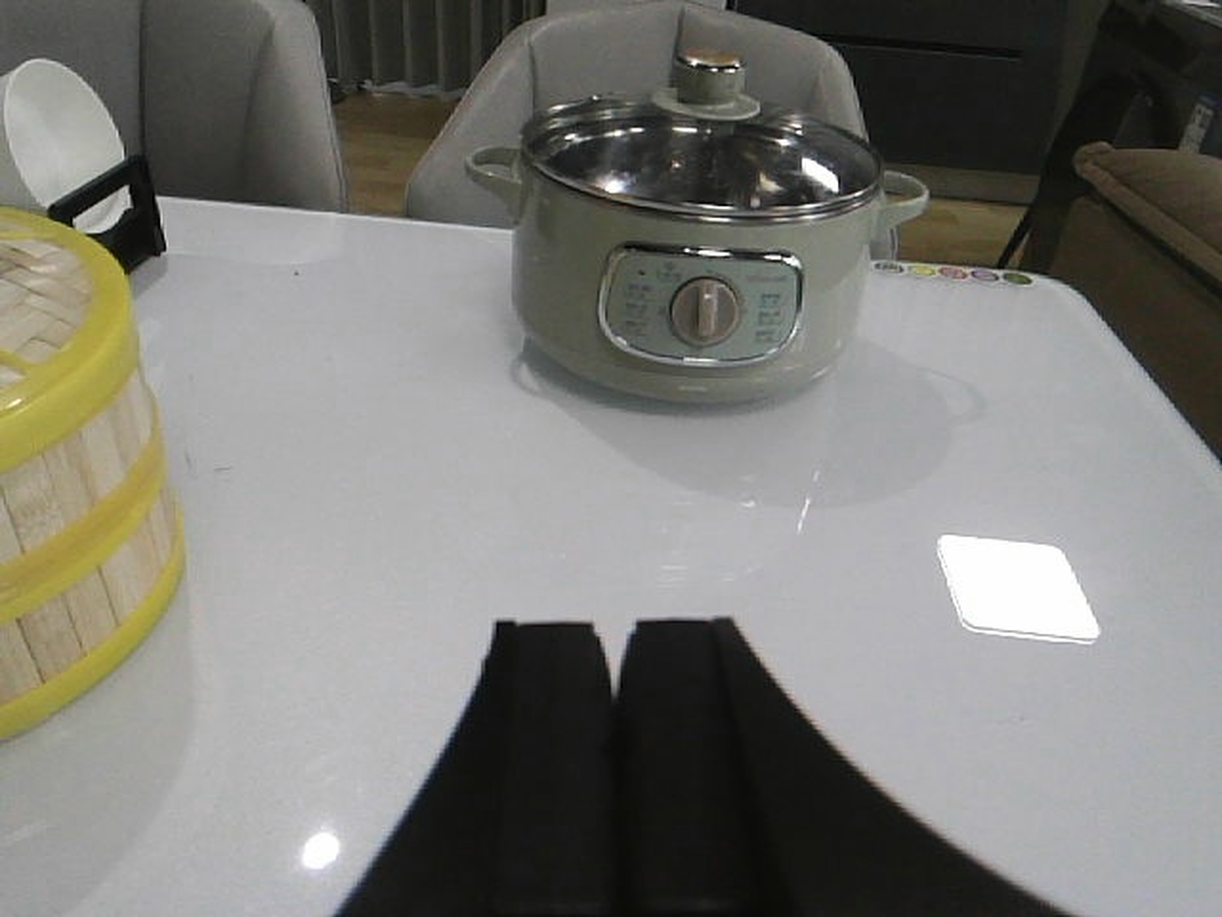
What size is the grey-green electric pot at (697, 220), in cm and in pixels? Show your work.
Real size ≈ 25.0 cm
Edges: (521, 134), (849, 337)
Size in the image = √((849 - 521)² + (337 - 134)²) = 386 px
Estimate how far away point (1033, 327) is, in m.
0.756
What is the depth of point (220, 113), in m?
0.941
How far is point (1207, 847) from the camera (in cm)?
37.3
